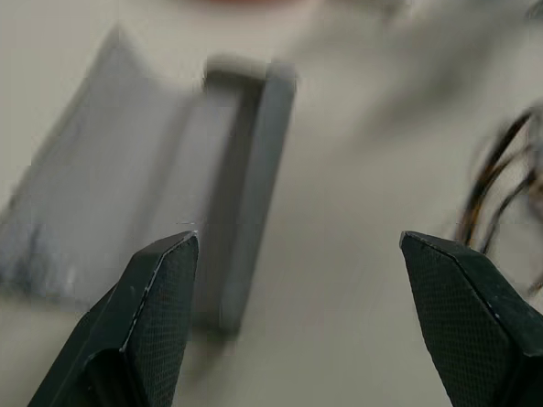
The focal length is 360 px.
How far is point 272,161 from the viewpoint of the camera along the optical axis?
0.206m

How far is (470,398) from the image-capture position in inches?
2.68

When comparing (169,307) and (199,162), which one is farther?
(199,162)

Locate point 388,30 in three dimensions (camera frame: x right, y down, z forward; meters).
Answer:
(0.089, -0.132, 0.278)

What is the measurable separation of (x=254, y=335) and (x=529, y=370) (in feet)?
0.388

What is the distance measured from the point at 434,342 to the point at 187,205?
147mm

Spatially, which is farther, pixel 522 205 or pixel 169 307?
pixel 522 205

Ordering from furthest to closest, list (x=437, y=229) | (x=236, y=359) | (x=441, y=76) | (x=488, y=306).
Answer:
(x=441, y=76), (x=437, y=229), (x=236, y=359), (x=488, y=306)

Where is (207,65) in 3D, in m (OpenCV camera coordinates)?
(-0.045, -0.097, 0.254)

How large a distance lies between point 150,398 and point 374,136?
19.9cm

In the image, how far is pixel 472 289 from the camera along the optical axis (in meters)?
0.068

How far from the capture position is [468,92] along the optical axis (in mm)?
244

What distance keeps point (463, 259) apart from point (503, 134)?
189 millimetres

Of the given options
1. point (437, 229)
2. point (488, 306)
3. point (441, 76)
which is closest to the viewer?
point (488, 306)

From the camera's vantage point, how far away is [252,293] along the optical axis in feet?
0.559

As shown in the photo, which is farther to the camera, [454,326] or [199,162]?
[199,162]

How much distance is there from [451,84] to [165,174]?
199mm

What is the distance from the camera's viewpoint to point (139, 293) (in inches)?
2.56

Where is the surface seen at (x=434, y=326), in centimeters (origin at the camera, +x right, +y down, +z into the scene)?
(3.8, 2.9, 8.3)

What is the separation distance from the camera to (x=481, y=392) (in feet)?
0.213

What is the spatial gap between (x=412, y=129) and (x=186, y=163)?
0.142 meters

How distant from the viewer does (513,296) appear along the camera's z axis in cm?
6.5

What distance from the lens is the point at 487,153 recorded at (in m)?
0.218
